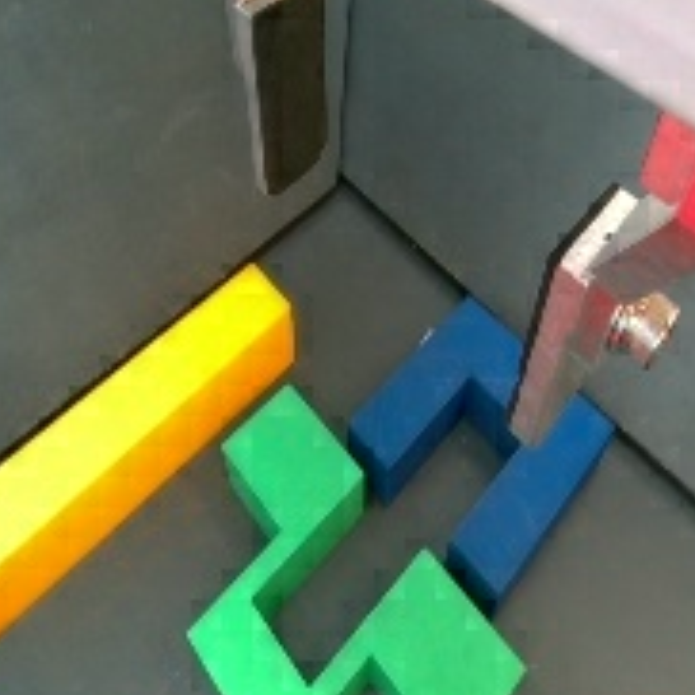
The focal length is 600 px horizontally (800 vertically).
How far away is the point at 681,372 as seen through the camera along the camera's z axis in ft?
1.049

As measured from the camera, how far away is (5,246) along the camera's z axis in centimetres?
33.4

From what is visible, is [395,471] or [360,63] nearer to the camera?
[395,471]

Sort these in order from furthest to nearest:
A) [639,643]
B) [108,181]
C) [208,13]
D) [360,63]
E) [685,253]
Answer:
[360,63]
[208,13]
[108,181]
[639,643]
[685,253]

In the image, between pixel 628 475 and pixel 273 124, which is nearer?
pixel 273 124

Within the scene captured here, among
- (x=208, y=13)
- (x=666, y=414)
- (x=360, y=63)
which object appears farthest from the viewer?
(x=360, y=63)

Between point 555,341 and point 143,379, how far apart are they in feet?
0.821

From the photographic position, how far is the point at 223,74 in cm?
39.6

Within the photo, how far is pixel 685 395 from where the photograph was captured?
12.53 inches

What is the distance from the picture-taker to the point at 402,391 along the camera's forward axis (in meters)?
0.321

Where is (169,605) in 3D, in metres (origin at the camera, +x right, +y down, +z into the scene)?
(-0.089, 0.097, 0.295)

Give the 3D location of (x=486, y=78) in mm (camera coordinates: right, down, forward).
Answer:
(90, -129, 388)

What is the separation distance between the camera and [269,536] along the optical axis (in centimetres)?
31.0

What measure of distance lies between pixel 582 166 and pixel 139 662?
1.036ft

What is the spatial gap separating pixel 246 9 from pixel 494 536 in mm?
205

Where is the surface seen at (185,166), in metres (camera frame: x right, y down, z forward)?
(-0.102, -0.085, 0.384)

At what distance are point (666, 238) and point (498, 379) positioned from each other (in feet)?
0.757

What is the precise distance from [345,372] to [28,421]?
183 mm

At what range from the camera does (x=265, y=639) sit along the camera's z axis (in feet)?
0.841

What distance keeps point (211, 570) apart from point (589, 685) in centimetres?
19.0

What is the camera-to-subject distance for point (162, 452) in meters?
0.318

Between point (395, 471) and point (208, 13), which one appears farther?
point (208, 13)

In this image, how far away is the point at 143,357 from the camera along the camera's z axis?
0.326 meters
